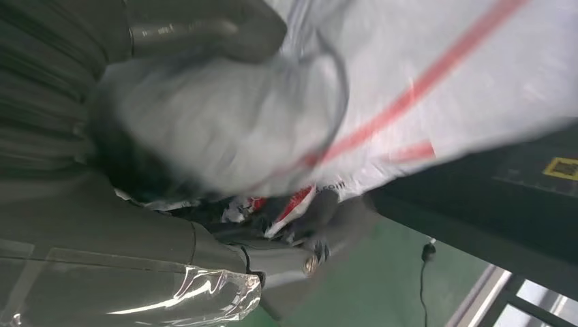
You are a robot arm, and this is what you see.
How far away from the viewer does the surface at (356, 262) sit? 34.3 cm
